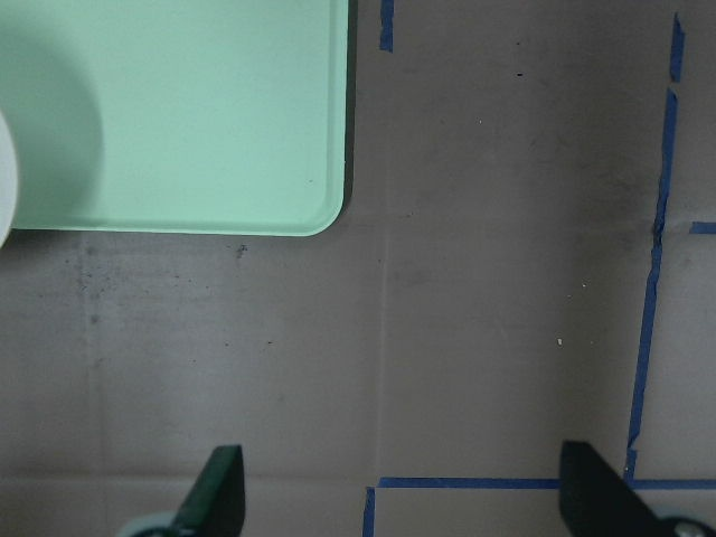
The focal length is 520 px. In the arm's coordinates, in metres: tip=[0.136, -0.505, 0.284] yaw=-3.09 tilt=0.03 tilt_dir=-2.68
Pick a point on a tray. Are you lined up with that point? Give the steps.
Tray: pixel (187, 116)
Where the gripper would land: (367, 307)
Gap right in the image ≈ -0.140 m
Gap up in the image ≈ 0.160 m
Image right, in the arm's axes = (cos(yaw), sin(yaw)) = (cos(-3.09), sin(-3.09)) = (-0.999, -0.052)
Image up, in the arm's axes = (-sin(yaw), cos(yaw)) = (0.052, -0.999)
Move = gap right * image right + gap up * image up = -0.140 * (-0.999, -0.052) + 0.160 * (0.052, -0.999) = (0.148, -0.153) m
Target = tip + move = (0.136, -0.505) + (0.148, -0.153) = (0.284, -0.658) m
Distance to move = sqrt(0.148^2 + (-0.153)^2) = 0.213 m
Lined up (within 0.02 m)? 0.213 >= 0.02, so no
